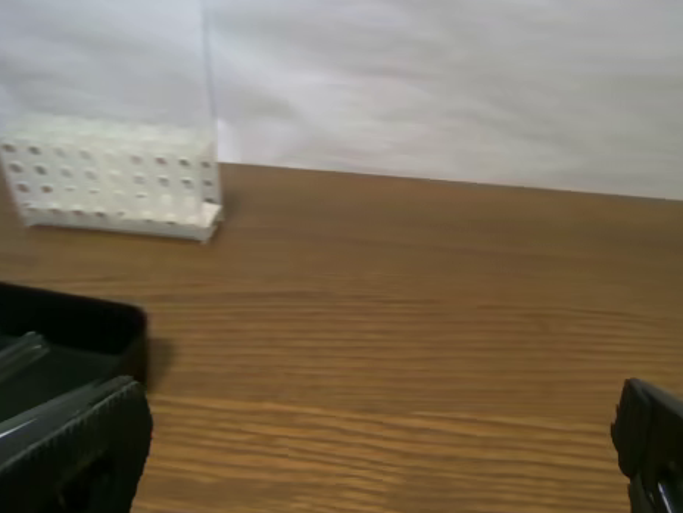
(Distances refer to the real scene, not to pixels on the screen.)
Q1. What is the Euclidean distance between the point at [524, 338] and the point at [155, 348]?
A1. 28 centimeters

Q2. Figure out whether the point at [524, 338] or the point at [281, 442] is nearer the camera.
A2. the point at [281, 442]

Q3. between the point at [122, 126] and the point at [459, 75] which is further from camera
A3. the point at [459, 75]

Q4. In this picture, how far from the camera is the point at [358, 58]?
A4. 56 centimeters

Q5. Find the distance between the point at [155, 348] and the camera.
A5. 35 centimeters

